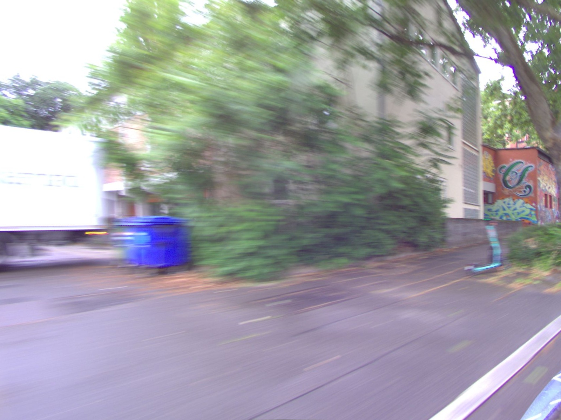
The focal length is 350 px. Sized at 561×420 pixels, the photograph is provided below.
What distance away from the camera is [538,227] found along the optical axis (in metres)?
9.67

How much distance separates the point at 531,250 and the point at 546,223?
2554 millimetres

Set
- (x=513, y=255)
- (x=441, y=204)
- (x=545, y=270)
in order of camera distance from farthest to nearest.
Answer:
(x=441, y=204), (x=513, y=255), (x=545, y=270)

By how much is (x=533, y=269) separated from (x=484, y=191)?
15.0 m

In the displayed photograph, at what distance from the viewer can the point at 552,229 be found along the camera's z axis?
30.0 feet

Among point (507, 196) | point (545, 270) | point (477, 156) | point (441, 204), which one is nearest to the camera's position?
point (545, 270)

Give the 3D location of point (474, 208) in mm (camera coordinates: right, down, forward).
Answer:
(11770, -99, 19267)

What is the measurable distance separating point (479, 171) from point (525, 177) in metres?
4.63

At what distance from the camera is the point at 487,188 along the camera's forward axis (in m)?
22.1

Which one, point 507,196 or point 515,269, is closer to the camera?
point 515,269

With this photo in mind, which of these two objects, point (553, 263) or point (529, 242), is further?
point (529, 242)

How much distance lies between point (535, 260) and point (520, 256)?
1.03 feet

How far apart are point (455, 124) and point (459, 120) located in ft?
1.95

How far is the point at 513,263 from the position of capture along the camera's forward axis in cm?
833

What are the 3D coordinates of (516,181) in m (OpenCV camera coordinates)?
(16.47, -1.80, 22.32)

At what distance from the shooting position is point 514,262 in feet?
28.0

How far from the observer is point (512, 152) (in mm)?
22486

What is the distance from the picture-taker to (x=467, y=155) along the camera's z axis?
1860cm

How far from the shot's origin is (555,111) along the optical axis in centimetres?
959

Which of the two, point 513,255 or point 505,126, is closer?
point 513,255

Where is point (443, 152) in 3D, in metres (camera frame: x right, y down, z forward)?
(7.93, -2.51, 15.37)

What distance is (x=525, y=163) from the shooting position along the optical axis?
22.0 metres

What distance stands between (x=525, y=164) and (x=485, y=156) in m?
2.88
